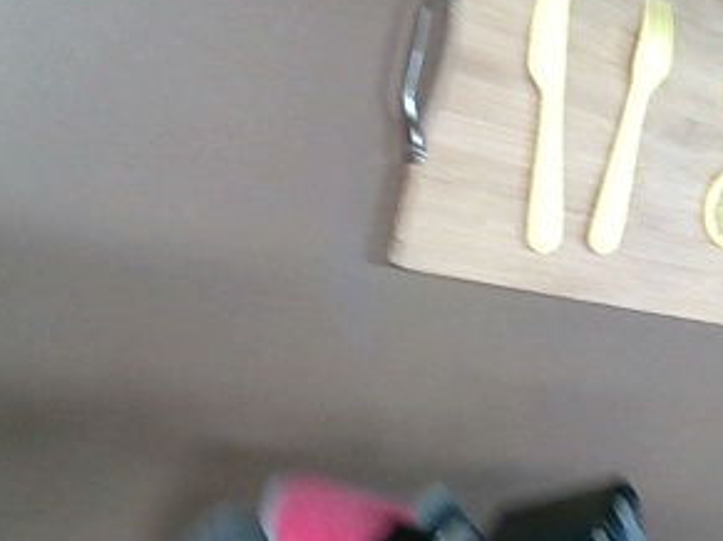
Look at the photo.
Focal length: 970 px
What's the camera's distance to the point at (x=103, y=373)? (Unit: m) 0.495 m
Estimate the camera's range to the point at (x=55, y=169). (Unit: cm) 46.6 cm
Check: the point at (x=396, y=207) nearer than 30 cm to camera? Nope
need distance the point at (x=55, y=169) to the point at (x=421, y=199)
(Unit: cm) 19.6 cm
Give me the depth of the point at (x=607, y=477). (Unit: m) 0.659 m
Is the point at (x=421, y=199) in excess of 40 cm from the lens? Yep
